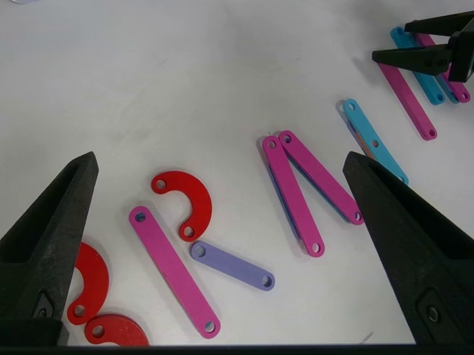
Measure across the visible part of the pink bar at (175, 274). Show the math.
Physical size ≈ 12.9 cm
Edge pixels: (134, 208), (214, 336)
Apparent size = √((214 - 134)² + (336 - 208)²) = 151 px
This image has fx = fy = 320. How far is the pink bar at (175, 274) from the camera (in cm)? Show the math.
Distance = focal length · physical size / apparent size = 320 · 12.9 / 151 = 27.3 cm
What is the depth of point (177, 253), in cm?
28.9
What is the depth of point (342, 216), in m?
0.339
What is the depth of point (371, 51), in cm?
40.4
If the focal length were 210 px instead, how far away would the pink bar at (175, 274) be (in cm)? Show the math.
Distance = focal length · physical size / apparent size = 210 · 12.9 / 151 = 17.9 cm
